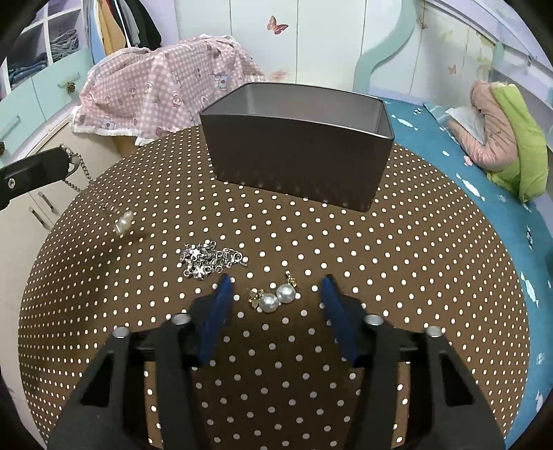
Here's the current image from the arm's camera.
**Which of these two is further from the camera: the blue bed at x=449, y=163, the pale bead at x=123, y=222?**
That's the blue bed.

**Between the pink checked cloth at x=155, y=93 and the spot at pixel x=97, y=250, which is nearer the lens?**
That's the spot at pixel x=97, y=250.

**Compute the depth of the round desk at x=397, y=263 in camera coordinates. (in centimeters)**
13.3 cm or so.

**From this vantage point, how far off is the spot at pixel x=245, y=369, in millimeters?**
Its depth is about 97 mm.

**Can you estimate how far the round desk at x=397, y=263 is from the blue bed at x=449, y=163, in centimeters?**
About 93.2 cm, straight-line.

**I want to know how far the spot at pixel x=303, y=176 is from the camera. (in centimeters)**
15.7 cm, roughly.

